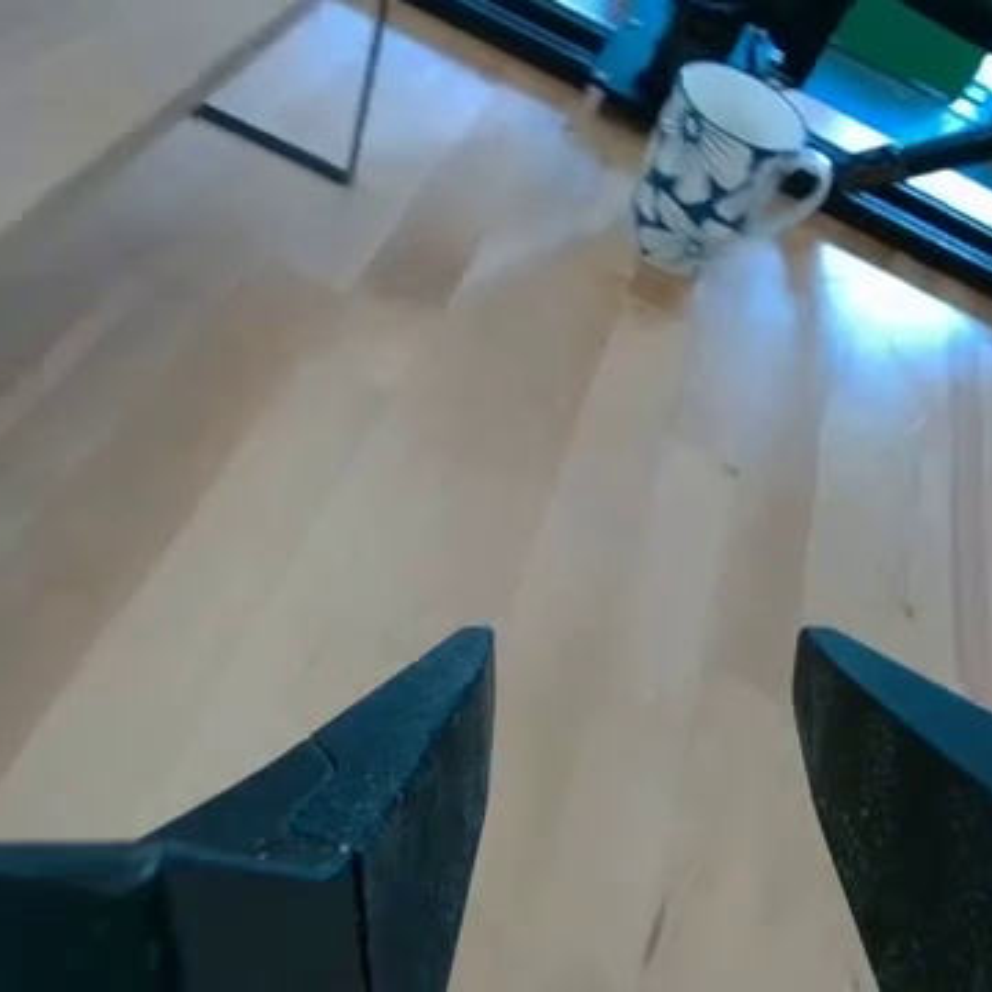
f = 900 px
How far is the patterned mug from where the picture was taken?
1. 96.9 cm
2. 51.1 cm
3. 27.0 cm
2.
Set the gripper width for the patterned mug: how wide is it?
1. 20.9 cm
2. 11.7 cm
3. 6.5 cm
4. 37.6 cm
2.
